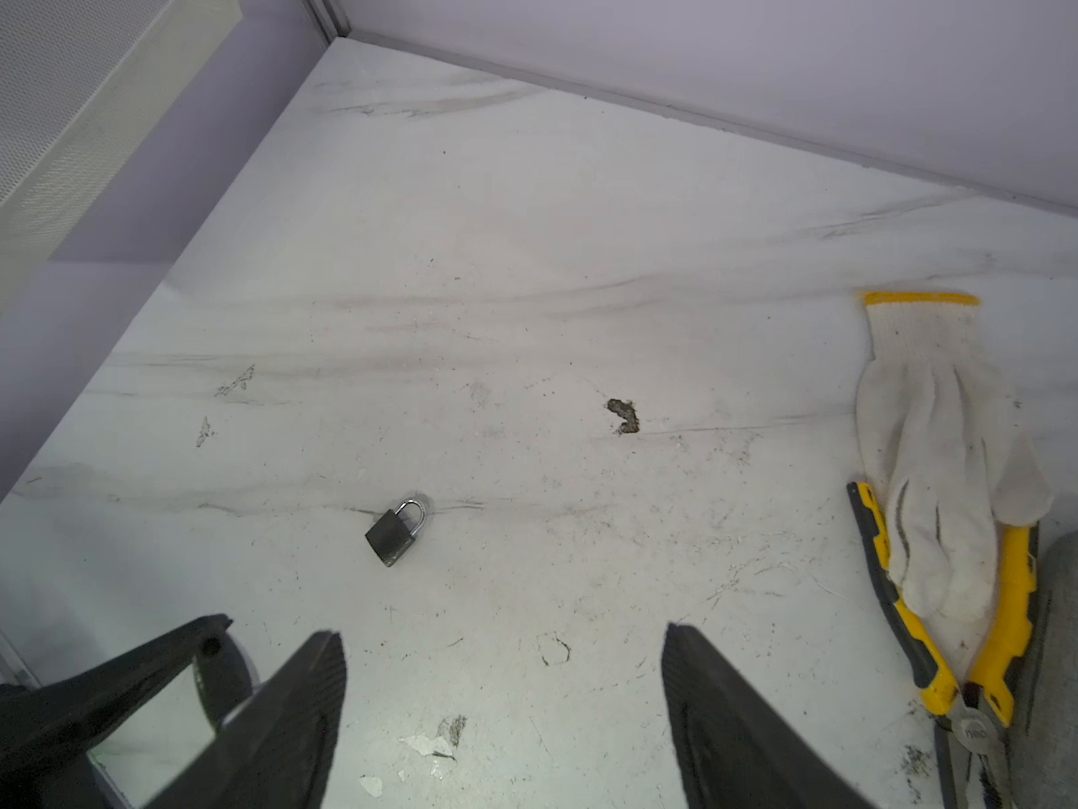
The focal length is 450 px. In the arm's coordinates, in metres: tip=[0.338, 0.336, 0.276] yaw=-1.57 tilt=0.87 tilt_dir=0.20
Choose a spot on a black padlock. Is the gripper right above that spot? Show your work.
Black padlock: pixel (391, 537)
Where the gripper would land: (576, 601)
Offset right in the image ≈ -0.141 m
Offset up in the image ≈ 0.045 m
Image right, in the arm's axes = (cos(yaw), sin(yaw)) = (cos(-1.57), sin(-1.57)) = (0.001, -1.000)
Image up, in the arm's axes = (-sin(yaw), cos(yaw)) = (1.000, 0.001)
Move = offset right × image right + offset up × image up = -0.141 × (0.001, -1.000) + 0.045 × (1.000, 0.001) = (0.045, 0.141) m
Target = tip + move = (0.338, 0.336) + (0.045, 0.141) = (0.383, 0.477) m
Distance to move = √(0.045² + 0.141²) = 0.148 m
Lined up (within 0.02 m)? 0.148 ≥ 0.02, so no
